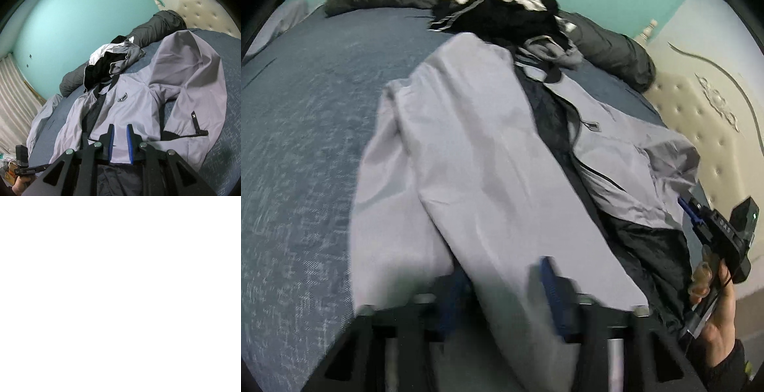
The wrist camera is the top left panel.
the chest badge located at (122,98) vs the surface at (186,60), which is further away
I'd go with the chest badge located at (122,98).
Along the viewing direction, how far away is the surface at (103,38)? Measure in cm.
Maybe 95 centimetres.
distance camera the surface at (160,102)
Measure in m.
0.21 metres or so.
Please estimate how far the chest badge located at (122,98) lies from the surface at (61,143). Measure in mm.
Roughly 334 millimetres.
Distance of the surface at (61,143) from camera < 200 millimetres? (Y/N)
N
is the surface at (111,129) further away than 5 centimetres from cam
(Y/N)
Y
